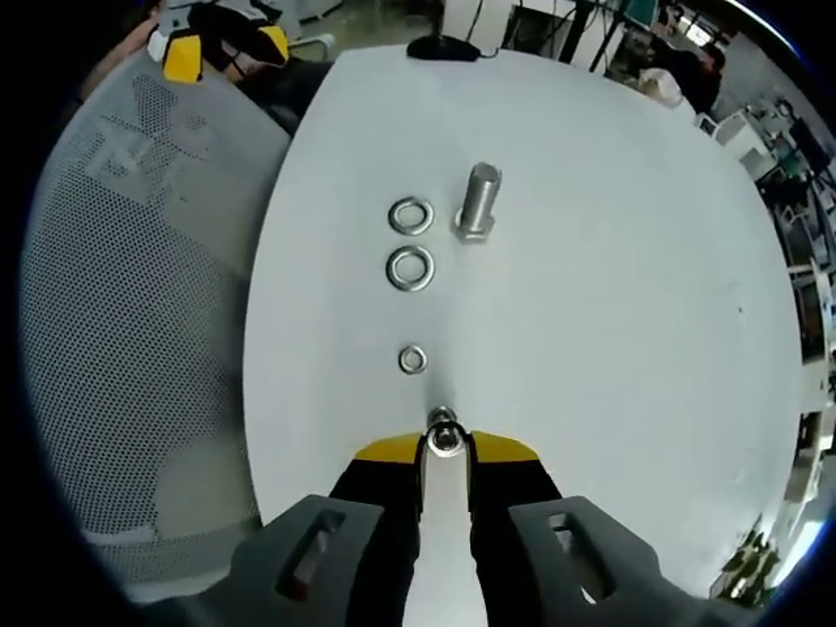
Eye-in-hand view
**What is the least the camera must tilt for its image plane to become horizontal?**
14°.

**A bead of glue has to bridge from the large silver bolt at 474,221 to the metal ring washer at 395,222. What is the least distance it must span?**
1.7 cm.

